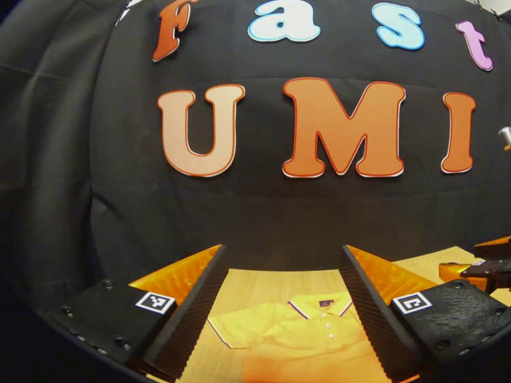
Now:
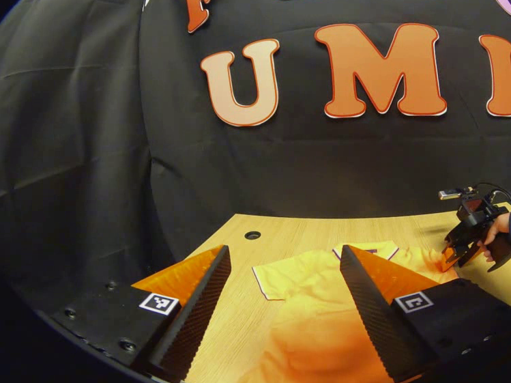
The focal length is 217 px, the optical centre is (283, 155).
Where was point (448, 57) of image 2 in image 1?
[411, 118]
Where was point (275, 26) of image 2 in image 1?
[244, 71]
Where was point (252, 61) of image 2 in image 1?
[213, 106]
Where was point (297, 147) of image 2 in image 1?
[248, 202]
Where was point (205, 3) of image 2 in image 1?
[178, 31]
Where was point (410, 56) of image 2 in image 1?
[374, 117]
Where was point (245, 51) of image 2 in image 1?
[207, 94]
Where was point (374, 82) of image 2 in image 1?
[336, 143]
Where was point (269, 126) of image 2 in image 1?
[222, 179]
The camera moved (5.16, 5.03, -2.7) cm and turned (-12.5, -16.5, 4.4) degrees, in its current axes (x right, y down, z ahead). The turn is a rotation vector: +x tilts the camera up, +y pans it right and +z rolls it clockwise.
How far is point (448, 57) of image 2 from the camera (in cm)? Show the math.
Same point in image 1: (411, 118)
Lens distortion: too large to triangulate
Depth by eye ≈ 44.6 cm
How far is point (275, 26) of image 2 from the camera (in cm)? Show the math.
Same point in image 1: (244, 71)
Lens distortion: too large to triangulate
Depth by eye ≈ 60.7 cm
